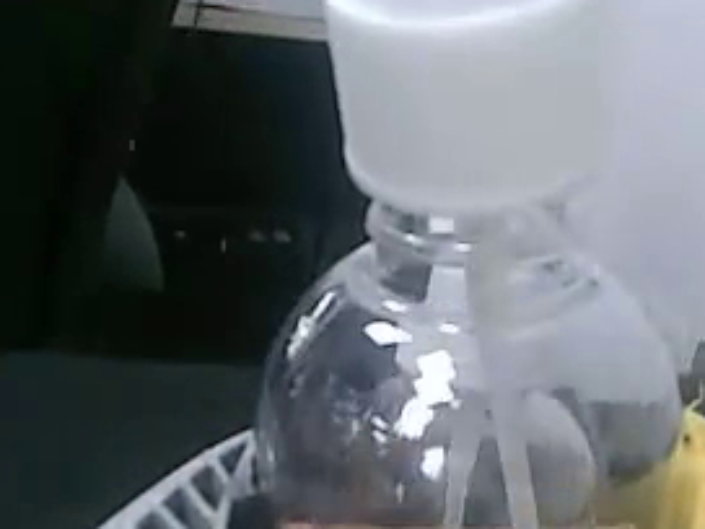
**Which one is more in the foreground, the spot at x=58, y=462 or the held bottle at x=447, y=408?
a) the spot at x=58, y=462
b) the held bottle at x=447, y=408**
b

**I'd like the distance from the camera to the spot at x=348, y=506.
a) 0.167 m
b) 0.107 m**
b

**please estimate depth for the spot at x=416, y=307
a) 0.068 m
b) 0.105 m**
b

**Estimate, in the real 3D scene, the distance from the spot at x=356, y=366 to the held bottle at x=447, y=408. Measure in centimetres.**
1.0 cm

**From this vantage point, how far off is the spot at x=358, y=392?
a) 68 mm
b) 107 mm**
b

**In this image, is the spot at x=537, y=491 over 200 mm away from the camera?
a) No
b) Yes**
a

